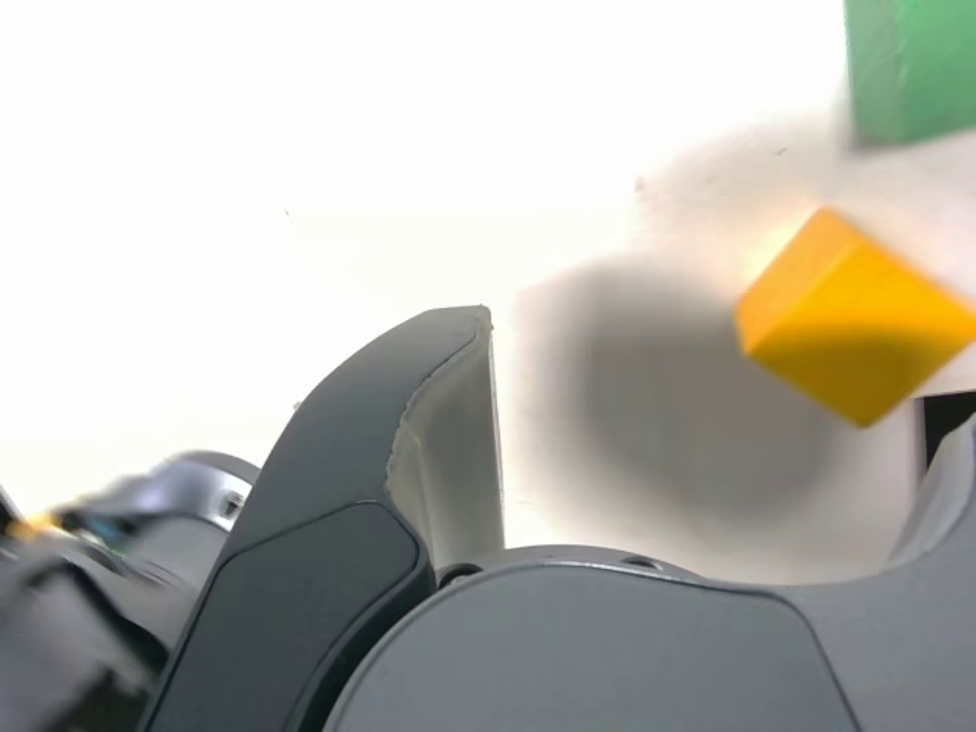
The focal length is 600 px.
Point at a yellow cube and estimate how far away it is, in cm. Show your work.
Location: (842, 319)
Edge pixels: (769, 268), (926, 377)
Size in pixels = √((926 − 769)² + (377 − 268)²) = 191 px
True size ≈ 5.1 cm
Depth = focal length × true size / size in pixels = 600 × 5.1 / 191 = 16.0 cm
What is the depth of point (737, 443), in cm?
21.7
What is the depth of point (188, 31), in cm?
20.5
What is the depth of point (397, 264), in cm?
22.3
